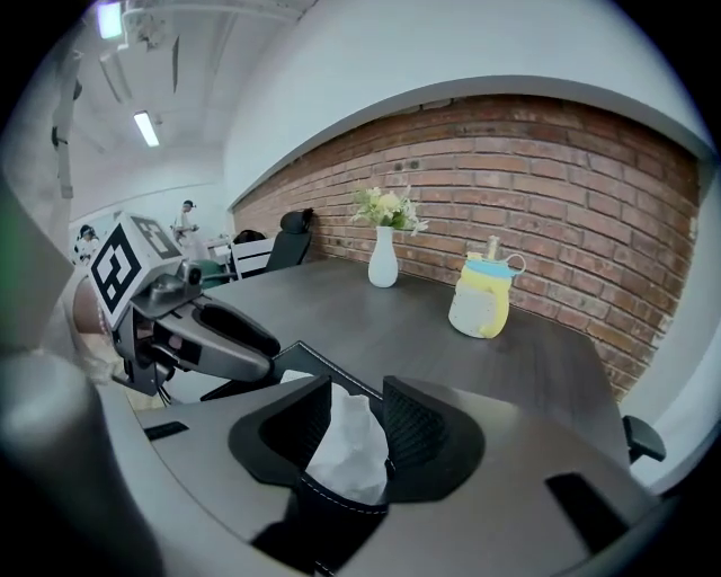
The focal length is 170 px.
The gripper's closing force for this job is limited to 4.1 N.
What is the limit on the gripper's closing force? 4.1 N
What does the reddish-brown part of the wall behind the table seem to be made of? Bricks with mortar
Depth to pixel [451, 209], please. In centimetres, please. Approx. 51.2 cm
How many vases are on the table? There is one vase on the table.
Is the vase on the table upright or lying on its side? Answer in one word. Upright
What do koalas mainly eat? Koalas mainly eat eucalyptus leaves.
